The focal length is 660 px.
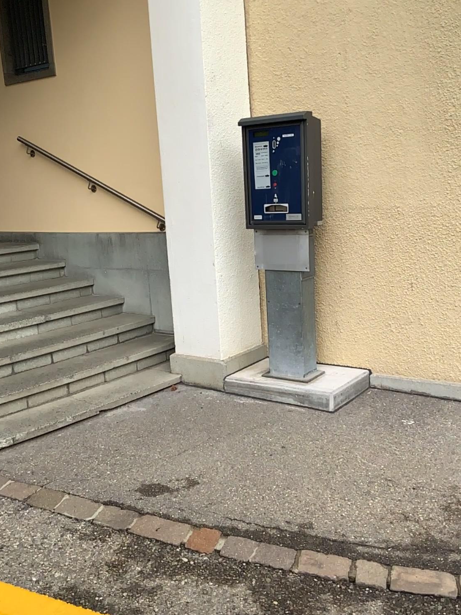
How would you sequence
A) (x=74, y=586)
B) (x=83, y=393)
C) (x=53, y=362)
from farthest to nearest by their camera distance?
(x=53, y=362)
(x=83, y=393)
(x=74, y=586)

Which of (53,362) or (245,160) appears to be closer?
(245,160)

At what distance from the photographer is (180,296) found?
451 cm

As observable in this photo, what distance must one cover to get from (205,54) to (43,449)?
8.42 feet

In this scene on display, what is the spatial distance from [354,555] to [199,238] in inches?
93.8

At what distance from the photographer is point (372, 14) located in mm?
3959

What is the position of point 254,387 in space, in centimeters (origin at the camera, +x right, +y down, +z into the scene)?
(16, 53, 440)

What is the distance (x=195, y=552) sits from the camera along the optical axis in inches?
105

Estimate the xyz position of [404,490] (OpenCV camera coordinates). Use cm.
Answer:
(80, 84, 303)

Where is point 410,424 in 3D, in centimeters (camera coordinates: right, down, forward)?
(103, 67, 376)

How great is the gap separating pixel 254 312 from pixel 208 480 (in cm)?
180

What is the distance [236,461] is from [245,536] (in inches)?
26.6

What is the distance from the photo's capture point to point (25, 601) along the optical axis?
93.2 inches

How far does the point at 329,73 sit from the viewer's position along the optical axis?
418cm

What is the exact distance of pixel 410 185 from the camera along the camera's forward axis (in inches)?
159

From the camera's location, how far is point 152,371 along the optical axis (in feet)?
15.3

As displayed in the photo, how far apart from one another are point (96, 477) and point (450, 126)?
277cm

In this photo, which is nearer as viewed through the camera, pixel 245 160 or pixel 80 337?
pixel 245 160

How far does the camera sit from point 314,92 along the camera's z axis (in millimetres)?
4266

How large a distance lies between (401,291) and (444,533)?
1.87 m

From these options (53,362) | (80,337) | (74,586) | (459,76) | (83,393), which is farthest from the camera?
(80,337)

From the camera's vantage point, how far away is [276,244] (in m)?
4.13
